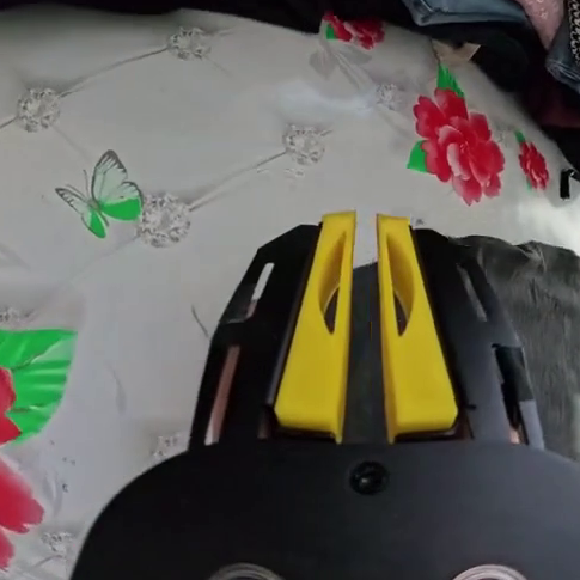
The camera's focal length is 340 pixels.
Camera-to-pixel (432, 40) range?
Answer:
323 millimetres
Not the pixel distance, the real one: how far is pixel (139, 77) from pixel (212, 83)?
Answer:
57 millimetres
Depth to pixel (258, 358), please.
Answer:
79 millimetres
